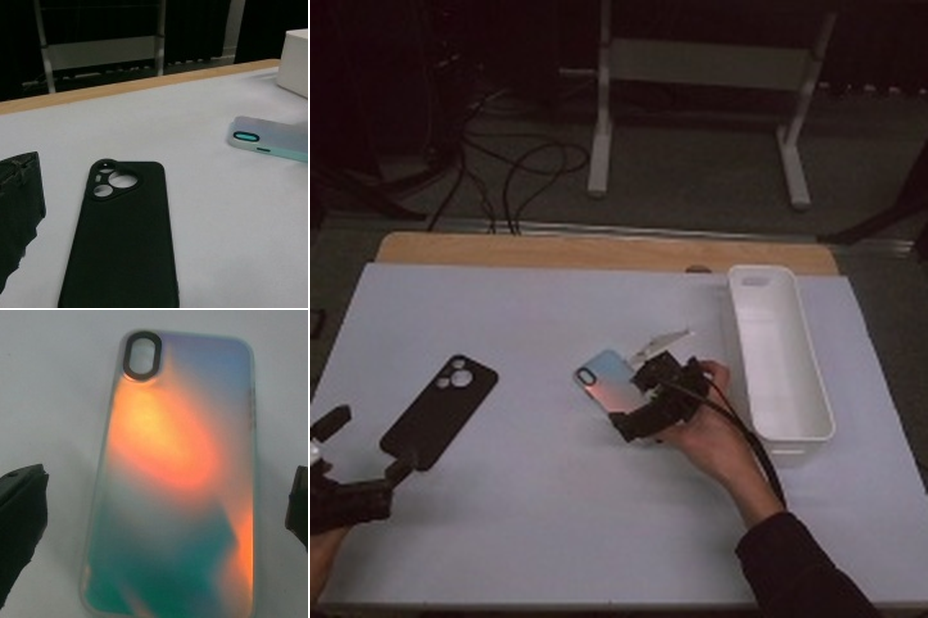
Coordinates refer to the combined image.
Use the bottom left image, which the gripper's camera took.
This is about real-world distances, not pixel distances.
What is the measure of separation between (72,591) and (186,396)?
10.6 centimetres

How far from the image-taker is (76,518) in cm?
13.0

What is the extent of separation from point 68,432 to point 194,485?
69mm

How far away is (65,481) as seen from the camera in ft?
0.443

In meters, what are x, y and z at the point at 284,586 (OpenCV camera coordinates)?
(0.057, 0.054, 0.126)

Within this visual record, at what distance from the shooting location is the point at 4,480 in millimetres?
77

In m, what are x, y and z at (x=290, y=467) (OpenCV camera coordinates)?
(0.069, 0.002, 0.144)

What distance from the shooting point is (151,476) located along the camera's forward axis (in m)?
0.129

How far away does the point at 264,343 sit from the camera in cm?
16.8

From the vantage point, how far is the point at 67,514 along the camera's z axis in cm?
13.0

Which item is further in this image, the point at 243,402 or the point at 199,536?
the point at 243,402

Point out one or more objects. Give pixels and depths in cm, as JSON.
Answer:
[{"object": "shimmering case", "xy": [175, 477], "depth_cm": 13.0}]

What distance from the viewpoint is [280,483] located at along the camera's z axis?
5.56 inches

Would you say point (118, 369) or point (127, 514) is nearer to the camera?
point (127, 514)

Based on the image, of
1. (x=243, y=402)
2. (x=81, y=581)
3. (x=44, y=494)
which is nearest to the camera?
(x=44, y=494)

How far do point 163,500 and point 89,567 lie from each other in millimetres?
43

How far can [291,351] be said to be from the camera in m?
0.168

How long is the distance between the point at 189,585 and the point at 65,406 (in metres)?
0.107
